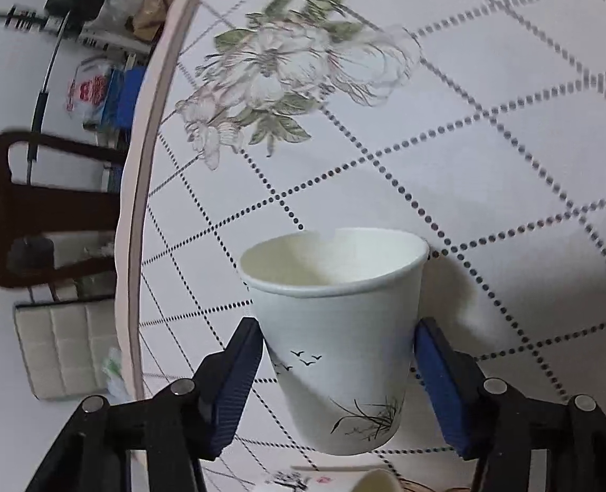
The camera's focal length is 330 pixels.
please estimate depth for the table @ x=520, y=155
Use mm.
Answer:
127 mm or so.
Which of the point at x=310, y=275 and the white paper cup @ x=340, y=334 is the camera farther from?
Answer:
The point at x=310, y=275 sits farther back.
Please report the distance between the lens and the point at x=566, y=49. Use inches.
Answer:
4.0 in from the camera.
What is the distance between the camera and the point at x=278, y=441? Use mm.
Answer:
The camera is 224 mm from the point at x=278, y=441.
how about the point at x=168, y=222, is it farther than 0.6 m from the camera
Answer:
no
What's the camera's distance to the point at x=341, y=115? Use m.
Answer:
Looks like 0.178 m.
